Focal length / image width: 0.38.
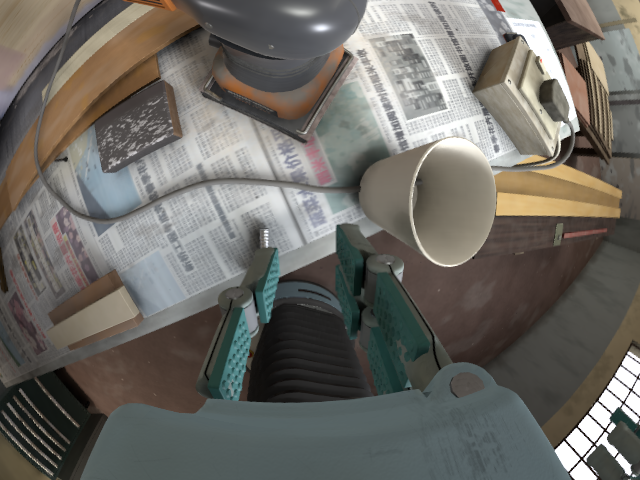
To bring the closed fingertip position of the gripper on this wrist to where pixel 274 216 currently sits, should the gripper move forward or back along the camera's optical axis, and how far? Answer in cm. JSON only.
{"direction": "forward", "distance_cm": 9.5}

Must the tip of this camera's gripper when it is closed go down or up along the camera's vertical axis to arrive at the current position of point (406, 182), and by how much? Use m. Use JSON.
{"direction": "up", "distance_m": 0.052}

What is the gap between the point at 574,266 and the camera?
1514 millimetres

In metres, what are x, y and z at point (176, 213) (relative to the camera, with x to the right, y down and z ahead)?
(-0.141, -0.026, 0.209)

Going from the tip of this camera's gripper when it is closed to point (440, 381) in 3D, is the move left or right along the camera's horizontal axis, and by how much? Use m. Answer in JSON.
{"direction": "right", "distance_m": 0.030}

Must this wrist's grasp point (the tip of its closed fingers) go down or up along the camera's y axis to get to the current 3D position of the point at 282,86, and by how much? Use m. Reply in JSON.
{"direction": "up", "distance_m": 0.121}

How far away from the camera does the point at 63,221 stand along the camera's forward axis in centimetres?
18.4

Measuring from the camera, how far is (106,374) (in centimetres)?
109.9

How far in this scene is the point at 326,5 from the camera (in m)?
0.067

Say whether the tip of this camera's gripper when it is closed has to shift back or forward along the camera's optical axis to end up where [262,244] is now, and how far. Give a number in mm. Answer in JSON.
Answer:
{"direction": "forward", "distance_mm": 90}

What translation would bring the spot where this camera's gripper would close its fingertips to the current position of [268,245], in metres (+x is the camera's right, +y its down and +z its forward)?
(-0.041, -0.013, 0.092)

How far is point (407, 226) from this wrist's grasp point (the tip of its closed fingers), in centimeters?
6.6

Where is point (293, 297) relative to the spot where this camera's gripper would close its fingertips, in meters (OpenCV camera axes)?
(-0.091, 0.192, 0.740)

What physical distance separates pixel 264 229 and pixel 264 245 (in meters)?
0.015

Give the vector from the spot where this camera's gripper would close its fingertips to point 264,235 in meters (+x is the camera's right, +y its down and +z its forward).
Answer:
(-0.044, -0.022, 0.088)

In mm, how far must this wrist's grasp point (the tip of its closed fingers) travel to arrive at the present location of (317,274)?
989

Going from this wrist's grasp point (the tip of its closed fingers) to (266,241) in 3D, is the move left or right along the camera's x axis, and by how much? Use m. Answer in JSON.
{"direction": "left", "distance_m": 0.043}

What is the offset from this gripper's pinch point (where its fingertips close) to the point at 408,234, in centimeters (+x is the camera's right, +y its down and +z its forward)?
(6.1, -2.2, 1.5)
